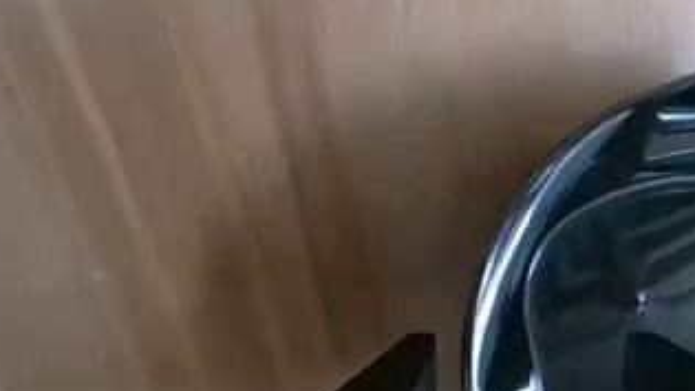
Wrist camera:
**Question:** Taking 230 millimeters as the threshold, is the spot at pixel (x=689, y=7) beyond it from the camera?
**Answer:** No.

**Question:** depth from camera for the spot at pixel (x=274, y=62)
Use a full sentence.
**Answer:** The estimated depth of the spot at pixel (x=274, y=62) from the camera is 107 millimeters.

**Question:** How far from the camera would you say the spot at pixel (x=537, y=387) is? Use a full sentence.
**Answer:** Along the camera's viewing axis, the spot at pixel (x=537, y=387) is 112 millimeters out.

